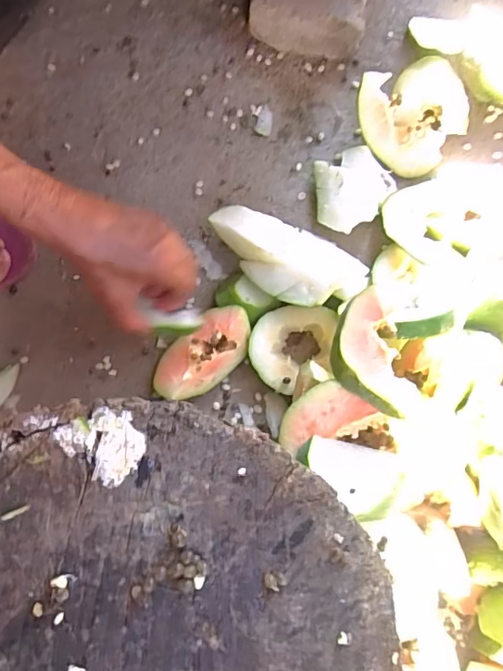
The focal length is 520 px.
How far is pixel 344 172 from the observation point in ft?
1.560

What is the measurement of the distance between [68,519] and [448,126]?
47.4cm

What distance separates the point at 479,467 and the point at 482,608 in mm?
101

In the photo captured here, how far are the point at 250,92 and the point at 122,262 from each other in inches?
10.65

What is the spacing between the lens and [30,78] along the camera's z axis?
0.515m

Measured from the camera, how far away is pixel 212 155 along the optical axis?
50.1cm

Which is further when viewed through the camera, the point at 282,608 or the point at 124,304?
the point at 124,304

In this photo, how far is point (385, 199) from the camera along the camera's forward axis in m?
0.476

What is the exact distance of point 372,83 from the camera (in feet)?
1.507

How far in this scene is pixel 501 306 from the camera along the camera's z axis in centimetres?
43.8

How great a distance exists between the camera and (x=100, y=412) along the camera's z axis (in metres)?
0.241

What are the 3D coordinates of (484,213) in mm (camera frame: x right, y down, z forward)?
(212, -112, 481)

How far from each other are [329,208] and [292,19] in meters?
0.180

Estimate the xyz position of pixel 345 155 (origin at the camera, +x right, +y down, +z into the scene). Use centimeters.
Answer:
(8.7, -16.7, 48.5)

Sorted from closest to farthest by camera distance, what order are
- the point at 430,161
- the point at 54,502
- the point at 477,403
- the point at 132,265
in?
the point at 54,502 < the point at 132,265 < the point at 477,403 < the point at 430,161

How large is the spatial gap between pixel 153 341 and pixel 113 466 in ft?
0.719

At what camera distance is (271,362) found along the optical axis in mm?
429

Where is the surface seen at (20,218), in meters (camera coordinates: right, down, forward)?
(-0.144, -0.073, 0.321)

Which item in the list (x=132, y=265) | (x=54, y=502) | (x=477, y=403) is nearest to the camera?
(x=54, y=502)

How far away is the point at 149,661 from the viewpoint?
222 mm

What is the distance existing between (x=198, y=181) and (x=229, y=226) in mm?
91

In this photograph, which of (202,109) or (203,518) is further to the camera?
(202,109)

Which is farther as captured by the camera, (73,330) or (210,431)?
(73,330)
